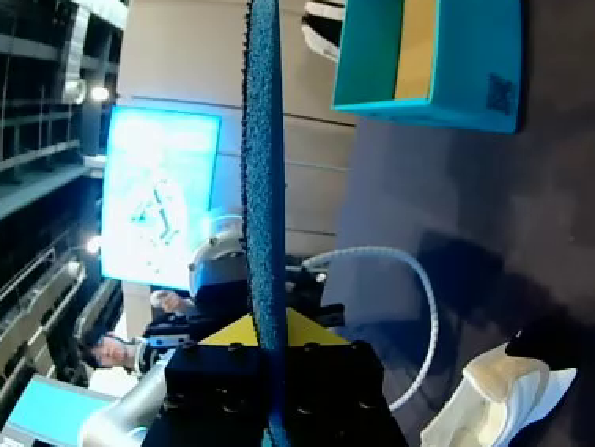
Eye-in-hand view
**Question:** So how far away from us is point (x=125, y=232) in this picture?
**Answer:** 1.76 m.

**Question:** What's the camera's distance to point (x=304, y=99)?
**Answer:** 1.93 m.

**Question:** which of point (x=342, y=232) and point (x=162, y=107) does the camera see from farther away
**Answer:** Point (x=162, y=107).

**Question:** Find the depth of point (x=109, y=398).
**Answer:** 2.21 m.

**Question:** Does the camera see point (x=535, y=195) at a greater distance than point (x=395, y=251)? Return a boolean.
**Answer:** False

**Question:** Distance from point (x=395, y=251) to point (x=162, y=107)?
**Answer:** 1.71 m.

